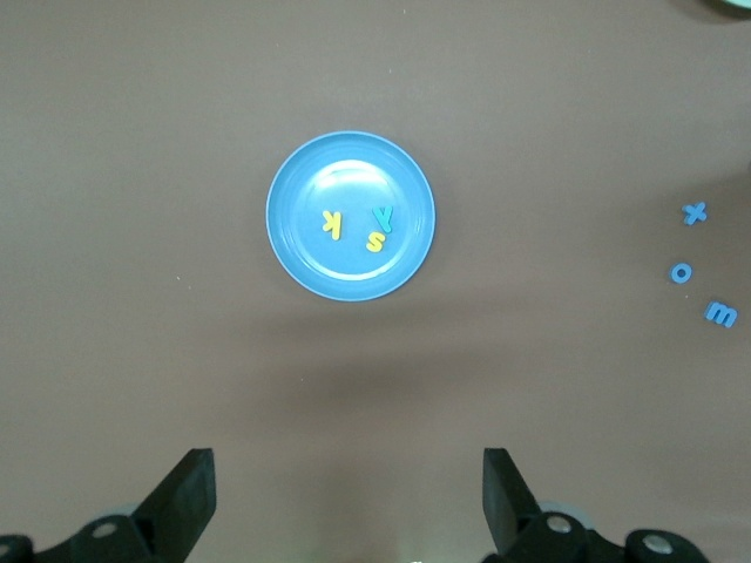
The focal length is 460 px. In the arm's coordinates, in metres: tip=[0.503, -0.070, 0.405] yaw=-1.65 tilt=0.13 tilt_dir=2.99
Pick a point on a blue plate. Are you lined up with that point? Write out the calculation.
Blue plate: pixel (350, 208)
Spot straight below the gripper: (373, 266)
Error right in the image ≈ -0.027 m
Error up in the image ≈ 0.071 m
Image right, in the arm's axes = (cos(yaw), sin(yaw)) = (cos(-1.65), sin(-1.65)) = (-0.079, -0.997)
Image up, in the arm's axes = (-sin(yaw), cos(yaw)) = (0.997, -0.079)
Move = error right × image right + error up × image up = -0.027 × (-0.079, -0.997) + 0.071 × (0.997, -0.079) = (0.073, 0.021) m
Target = tip + move = (0.503, -0.070) + (0.073, 0.021) = (0.576, -0.049) m
Distance to move = √(0.073² + 0.021²) = 0.076 m
Lined up (within 0.02 m)? 0.076 ≥ 0.02, so no
